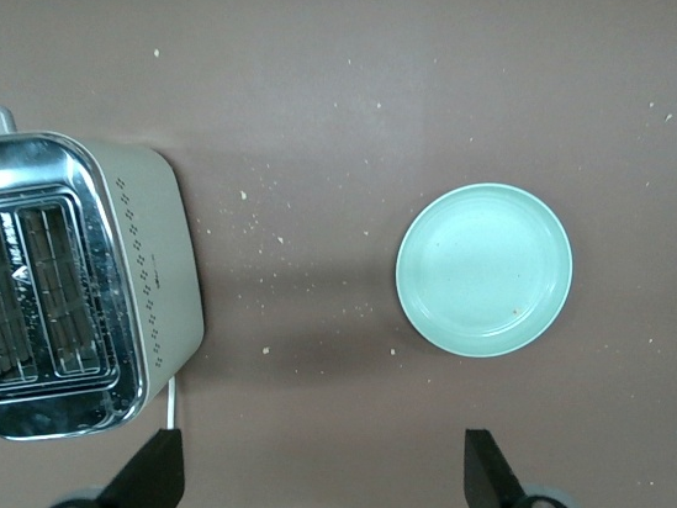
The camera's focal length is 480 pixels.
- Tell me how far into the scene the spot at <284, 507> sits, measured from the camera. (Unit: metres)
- 0.608m.
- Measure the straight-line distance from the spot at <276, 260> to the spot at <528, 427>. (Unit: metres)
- 0.372m.
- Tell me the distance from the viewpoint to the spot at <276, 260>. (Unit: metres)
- 0.556m.
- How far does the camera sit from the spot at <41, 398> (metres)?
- 0.392m.
